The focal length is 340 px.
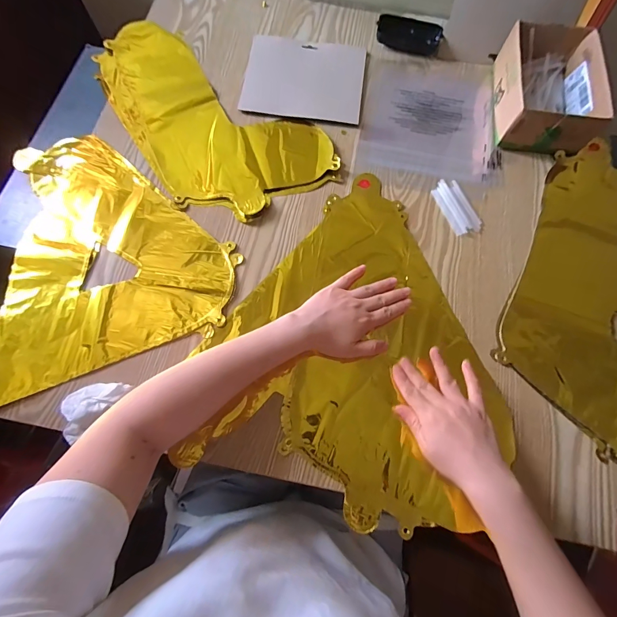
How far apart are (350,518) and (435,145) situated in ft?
1.776

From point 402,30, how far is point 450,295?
0.495 m

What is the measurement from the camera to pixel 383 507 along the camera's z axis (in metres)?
0.373

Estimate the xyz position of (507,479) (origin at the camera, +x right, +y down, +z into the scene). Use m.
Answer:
(0.189, 0.162, 0.321)

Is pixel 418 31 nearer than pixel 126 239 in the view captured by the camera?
No

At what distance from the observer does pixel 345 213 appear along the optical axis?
492mm

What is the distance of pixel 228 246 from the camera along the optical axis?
0.470 metres

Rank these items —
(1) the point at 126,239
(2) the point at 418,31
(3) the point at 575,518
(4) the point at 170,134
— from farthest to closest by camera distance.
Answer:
(2) the point at 418,31, (4) the point at 170,134, (1) the point at 126,239, (3) the point at 575,518

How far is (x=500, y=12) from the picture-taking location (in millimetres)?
552

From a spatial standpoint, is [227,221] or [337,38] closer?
[227,221]

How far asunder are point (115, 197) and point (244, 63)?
0.329m

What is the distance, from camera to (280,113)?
1.838 ft

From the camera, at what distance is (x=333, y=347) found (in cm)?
39.7

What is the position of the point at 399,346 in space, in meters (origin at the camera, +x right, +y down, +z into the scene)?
(0.115, 0.048, 0.432)

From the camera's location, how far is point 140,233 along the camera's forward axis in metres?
0.477

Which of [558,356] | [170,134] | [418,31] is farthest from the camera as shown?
[418,31]

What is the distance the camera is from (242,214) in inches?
19.30

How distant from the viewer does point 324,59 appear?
59.2cm

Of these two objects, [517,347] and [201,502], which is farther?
[201,502]

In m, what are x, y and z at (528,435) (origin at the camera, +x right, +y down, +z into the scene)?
(0.264, 0.153, 0.407)

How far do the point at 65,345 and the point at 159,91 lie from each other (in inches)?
17.33

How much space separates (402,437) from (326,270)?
0.753ft

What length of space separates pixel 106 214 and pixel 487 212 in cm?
55.1
